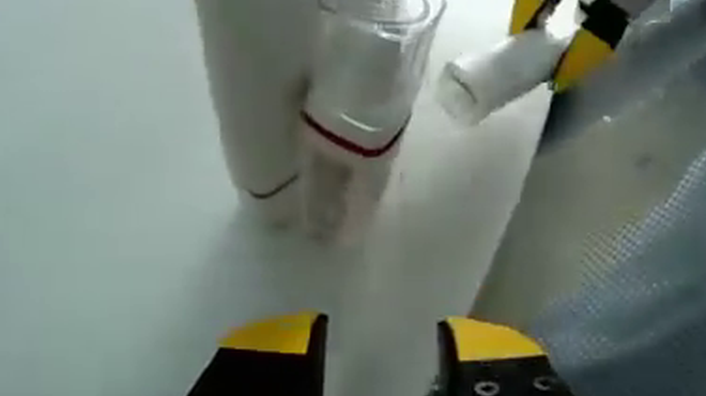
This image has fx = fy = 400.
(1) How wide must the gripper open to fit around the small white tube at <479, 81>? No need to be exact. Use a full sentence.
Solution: In reality, the small white tube at <479, 81> is 1 in wide.
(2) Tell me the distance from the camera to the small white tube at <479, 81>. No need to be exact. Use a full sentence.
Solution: The small white tube at <479, 81> is at a depth of 7 in.
